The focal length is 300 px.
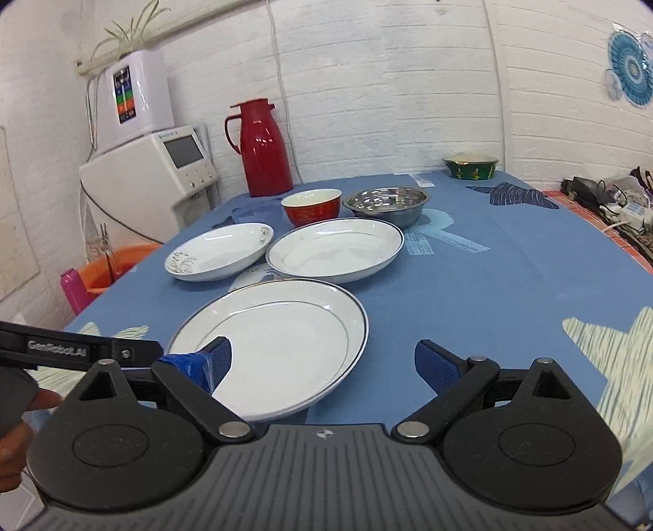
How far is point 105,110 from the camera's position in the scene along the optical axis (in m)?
0.685

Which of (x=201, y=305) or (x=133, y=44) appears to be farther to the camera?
(x=133, y=44)

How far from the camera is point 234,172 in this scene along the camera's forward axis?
3.171 ft

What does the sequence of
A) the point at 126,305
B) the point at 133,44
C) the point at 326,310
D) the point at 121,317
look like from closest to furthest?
the point at 326,310 → the point at 121,317 → the point at 126,305 → the point at 133,44

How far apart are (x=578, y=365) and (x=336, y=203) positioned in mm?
422

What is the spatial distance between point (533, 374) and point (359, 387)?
0.159 meters

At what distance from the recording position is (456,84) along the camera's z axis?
0.733 m

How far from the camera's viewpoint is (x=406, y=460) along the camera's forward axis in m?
0.046

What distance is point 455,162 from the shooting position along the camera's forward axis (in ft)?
2.354

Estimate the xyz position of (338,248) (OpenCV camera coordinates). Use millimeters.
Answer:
(16, -25, 428)

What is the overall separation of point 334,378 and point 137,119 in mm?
915

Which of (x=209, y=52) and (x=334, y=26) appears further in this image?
(x=209, y=52)

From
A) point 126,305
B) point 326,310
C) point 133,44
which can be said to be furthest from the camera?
point 133,44

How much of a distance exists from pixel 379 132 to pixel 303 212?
0.516 meters

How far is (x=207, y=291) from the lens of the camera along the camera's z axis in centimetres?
38.9

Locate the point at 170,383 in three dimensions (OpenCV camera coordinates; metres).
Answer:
(-0.043, 0.032, 0.071)

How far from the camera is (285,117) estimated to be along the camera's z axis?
86.3cm

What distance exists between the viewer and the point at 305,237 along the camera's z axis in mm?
453

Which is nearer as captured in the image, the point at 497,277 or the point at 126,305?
the point at 497,277

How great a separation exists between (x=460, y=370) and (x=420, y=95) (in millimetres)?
901

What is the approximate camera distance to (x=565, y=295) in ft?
0.831

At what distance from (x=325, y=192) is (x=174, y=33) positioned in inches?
34.91

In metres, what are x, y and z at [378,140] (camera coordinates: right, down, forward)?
(0.156, -0.380, 0.858)
